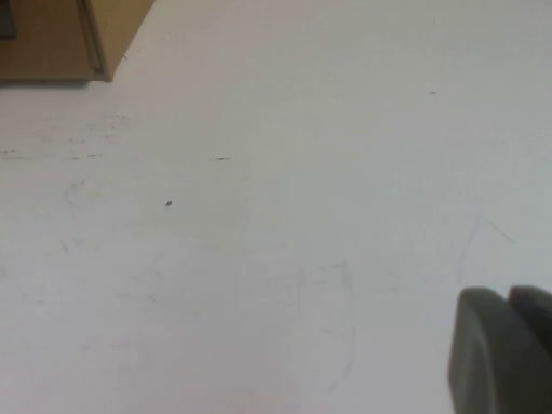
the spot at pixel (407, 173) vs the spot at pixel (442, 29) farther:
spot at pixel (442, 29)
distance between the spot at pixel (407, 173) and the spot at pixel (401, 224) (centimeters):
4.1
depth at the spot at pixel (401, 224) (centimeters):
31.9
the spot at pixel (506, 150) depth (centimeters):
36.0
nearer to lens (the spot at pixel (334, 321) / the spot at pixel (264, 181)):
spot at pixel (334, 321)
